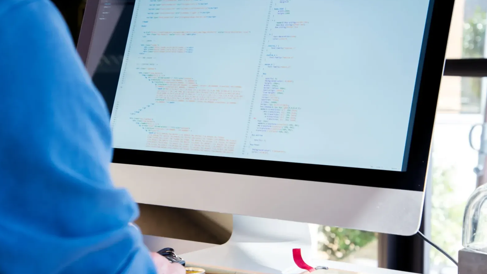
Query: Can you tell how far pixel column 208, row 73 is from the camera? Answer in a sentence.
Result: Measured from the camera, pixel column 208, row 73 is 1.41 meters away.
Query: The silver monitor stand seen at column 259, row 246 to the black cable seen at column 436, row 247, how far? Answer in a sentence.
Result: The silver monitor stand seen at column 259, row 246 and the black cable seen at column 436, row 247 sit about 0.31 meters from each other.
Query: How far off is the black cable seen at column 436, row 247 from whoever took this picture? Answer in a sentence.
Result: Seen from the camera, the black cable seen at column 436, row 247 lies at a depth of 1.54 meters.
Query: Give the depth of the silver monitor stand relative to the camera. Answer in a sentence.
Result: The scene depth at the silver monitor stand is 1.48 meters.
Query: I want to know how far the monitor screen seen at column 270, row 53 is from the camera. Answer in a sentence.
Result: Relative to the camera, the monitor screen seen at column 270, row 53 sits at a depth of 1.36 meters.
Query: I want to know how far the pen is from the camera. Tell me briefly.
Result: The scene depth at the pen is 1.33 meters.
